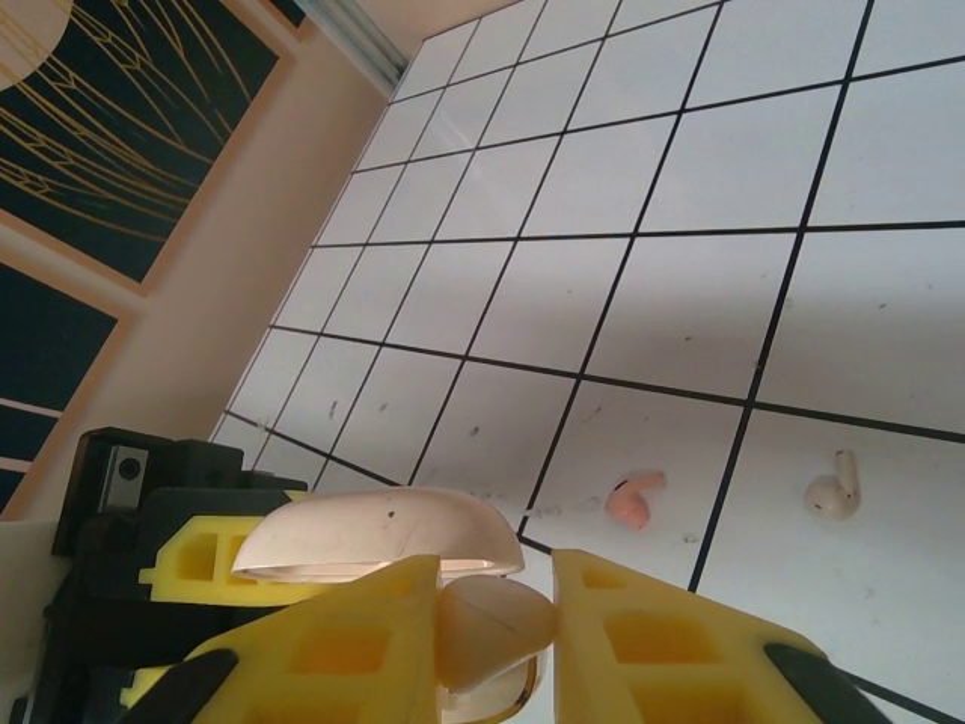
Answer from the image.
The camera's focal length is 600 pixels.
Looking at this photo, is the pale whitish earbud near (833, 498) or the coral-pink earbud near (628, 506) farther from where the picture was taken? coral-pink earbud
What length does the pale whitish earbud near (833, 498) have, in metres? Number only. 0.024
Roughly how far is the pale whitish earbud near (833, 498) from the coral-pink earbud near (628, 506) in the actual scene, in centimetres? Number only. 8.9
